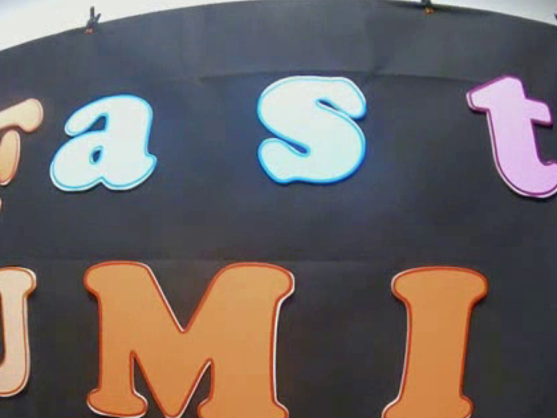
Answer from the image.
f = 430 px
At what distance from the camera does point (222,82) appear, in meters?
0.83 meters.
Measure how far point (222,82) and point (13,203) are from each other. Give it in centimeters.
Approximately 53 centimeters.
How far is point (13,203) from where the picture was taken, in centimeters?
The depth is 83 centimeters.
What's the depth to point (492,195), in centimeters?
That's 70 centimeters.
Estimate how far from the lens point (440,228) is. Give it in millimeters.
The depth is 690 millimeters.
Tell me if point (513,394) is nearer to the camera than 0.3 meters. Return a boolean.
false
